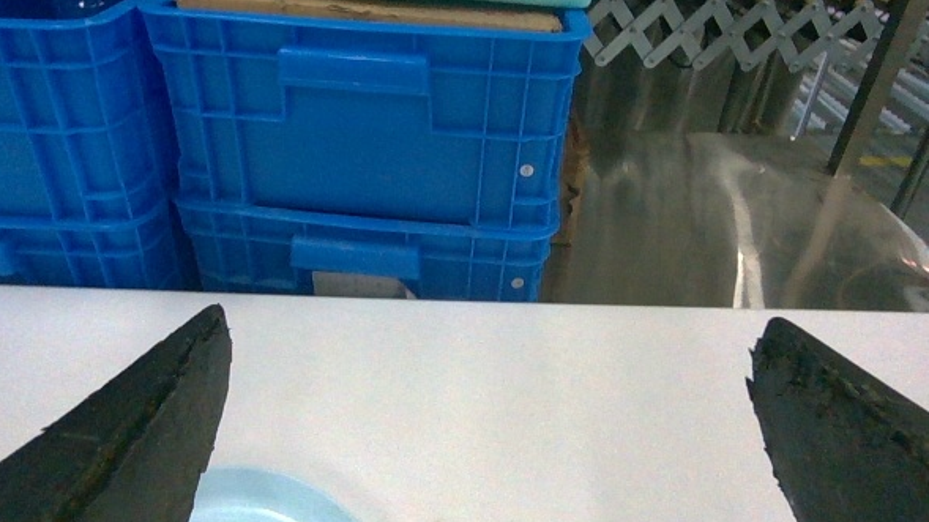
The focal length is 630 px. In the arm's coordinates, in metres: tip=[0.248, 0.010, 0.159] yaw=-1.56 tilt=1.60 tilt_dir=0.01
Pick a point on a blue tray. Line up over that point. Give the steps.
Blue tray: pixel (275, 518)
Spot straight below the gripper: below the picture
Offset right in the picture ≈ -0.089 m
Offset up in the picture ≈ 0.131 m
Picture right, in the arm's axes = (cos(yaw), sin(yaw)) = (cos(-1.56), sin(-1.56)) = (0.011, -1.000)
Picture up, in the arm's axes = (-sin(yaw), cos(yaw)) = (1.000, 0.011)
Move = offset right × picture right + offset up × picture up = -0.089 × (0.011, -1.000) + 0.131 × (1.000, 0.011) = (0.130, 0.090) m
Target = tip + move = (0.248, 0.010) + (0.130, 0.090) = (0.378, 0.100) m
Distance to move = √(0.130² + 0.090²) = 0.158 m
Already lined up (within 0.02 m)? 0.158 ≥ 0.02, so no
